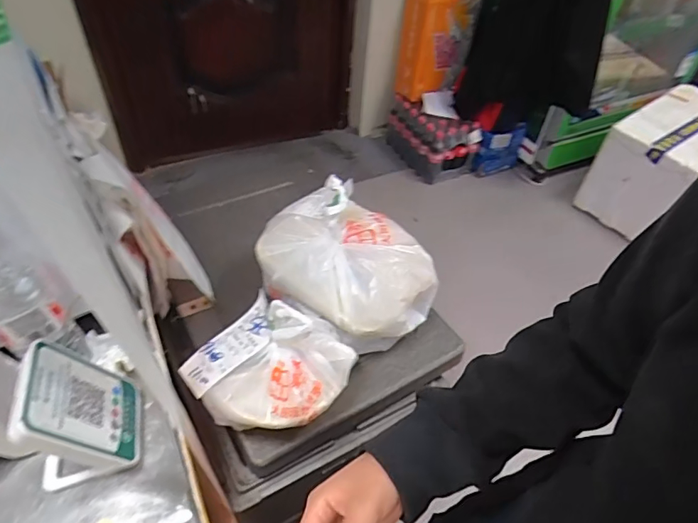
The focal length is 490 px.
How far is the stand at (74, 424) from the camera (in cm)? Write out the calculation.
Opposite edges: (46, 340), (46, 491)
Real size ≈ 15.4 cm
Size in the image = 491 − 340 = 151 px
Depth = focal length × real size / size in the image = 490 × 15.4 / 151 = 50.0 cm
